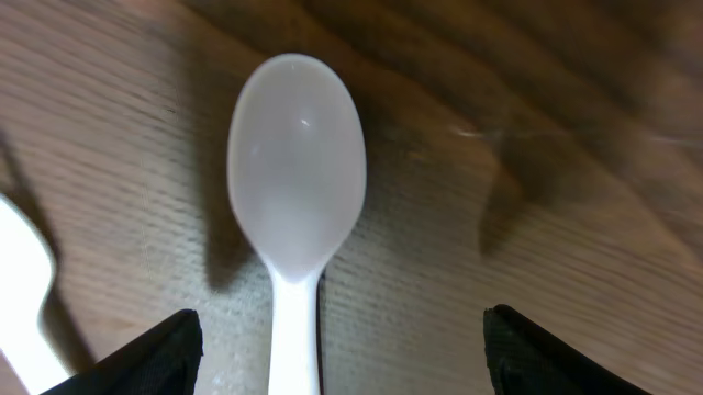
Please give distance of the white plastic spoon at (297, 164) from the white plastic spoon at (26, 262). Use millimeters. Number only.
85
